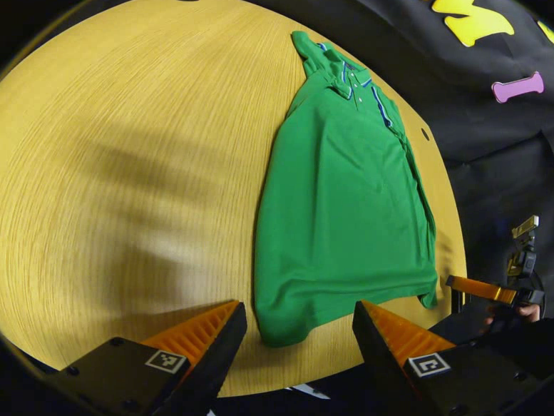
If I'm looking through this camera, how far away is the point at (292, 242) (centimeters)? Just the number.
16.4
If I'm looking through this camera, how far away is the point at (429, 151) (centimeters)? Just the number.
54.3
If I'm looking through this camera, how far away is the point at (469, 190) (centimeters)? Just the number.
75.9
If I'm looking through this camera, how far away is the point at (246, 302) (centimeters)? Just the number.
13.5
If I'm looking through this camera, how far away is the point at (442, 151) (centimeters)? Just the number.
83.1
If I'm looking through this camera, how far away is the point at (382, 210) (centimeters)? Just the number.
25.1
